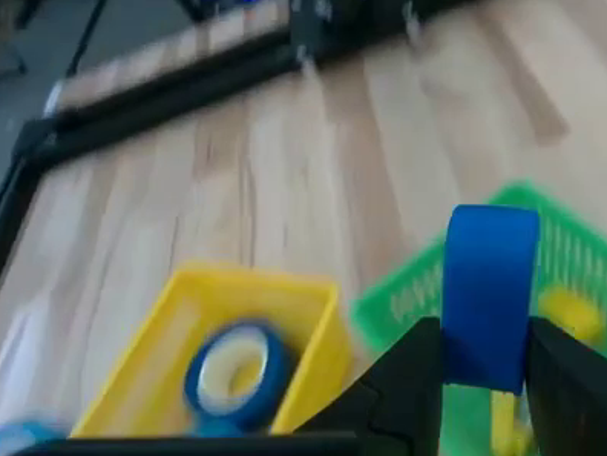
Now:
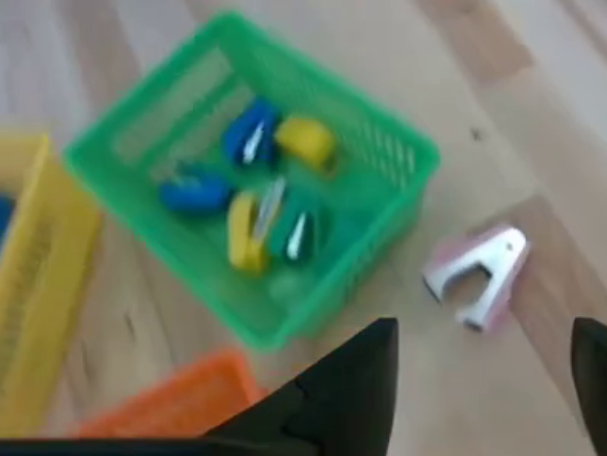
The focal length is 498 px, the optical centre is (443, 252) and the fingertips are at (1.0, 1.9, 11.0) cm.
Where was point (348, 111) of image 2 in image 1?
out of view
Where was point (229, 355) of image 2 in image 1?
out of view
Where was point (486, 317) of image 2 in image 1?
out of view
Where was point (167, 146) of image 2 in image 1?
[432, 308]
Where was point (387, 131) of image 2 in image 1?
out of view
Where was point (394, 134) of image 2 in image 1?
out of view
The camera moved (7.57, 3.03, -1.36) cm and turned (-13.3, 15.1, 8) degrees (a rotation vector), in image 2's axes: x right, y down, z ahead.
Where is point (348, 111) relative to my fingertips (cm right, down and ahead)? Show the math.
In image 1: out of view, so can't triangulate
Estimated depth ≈ 24.0 cm
Right of the camera = (x - centre x) · depth / focal length = (348 - 443) · 24.0 / 498 = -4.6 cm
Down from the camera = (y - centre y) · depth / focal length = (111 - 252) · 24.0 / 498 = -6.8 cm
From the fingertips = (right, down, depth) - fingertips = (-4.6, -6.8, 24.0) - (1.0, 1.9, 11.0) = (-5.6, -8.7, 13.0) cm
Would the fingertips close on that exact spot? no
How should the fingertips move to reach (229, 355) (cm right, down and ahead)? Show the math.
In image 1: out of view, so can't triangulate
Estimated depth ≈ 19.2 cm
Right of the camera = (x - centre x) · depth / focal length = (229 - 443) · 19.2 / 498 = -8.3 cm
Down from the camera = (y - centre y) · depth / focal length = (355 - 252) · 19.2 / 498 = 4.0 cm
From the fingertips = (right, down, depth) - fingertips = (-8.3, 4.0, 19.2) - (1.0, 1.9, 11.0) = (-9.3, 2.1, 8.2) cm
Would the fingertips close on that exact spot? no
